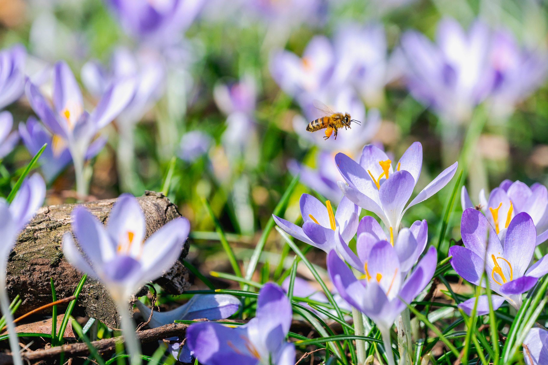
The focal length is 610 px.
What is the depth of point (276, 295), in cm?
18.6
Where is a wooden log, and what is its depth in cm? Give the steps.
Pixel: (66, 278)
Endpoints: (8, 273), (187, 242)
Span in pixels = √((187 - 8)² + (273 - 242)²) = 182 px
Physical span ≈ 6.7 cm
Depth = focal length · physical span / span in pixels = 610 · 6.7 / 182 = 22.5 cm
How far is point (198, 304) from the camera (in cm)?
24.1
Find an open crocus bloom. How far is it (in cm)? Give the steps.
Pixel: (122, 247)
Endpoints: (62, 245), (182, 248)
Span in pixels = √((182 - 62)² + (248 - 245)²) = 120 px
Physical span ≈ 3.5 cm
Depth = focal length · physical span / span in pixels = 610 · 3.5 / 120 = 17.8 cm
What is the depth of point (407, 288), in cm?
18.5
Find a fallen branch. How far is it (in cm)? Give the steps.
Pixel: (107, 343)
Endpoints: (23, 358), (187, 327)
Span in pixels = √((187 - 23)² + (358 - 327)²) = 167 px
Physical span ≈ 5.6 cm
Depth = focal length · physical span / span in pixels = 610 · 5.6 / 167 = 20.5 cm
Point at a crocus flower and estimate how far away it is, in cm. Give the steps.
Pixel: (75, 115)
Endpoints: (72, 72), (78, 192)
Span in pixels = √((78 - 72)² + (192 - 72)²) = 120 px
Physical span ≈ 5.6 cm
Depth = focal length · physical span / span in pixels = 610 · 5.6 / 120 = 28.5 cm
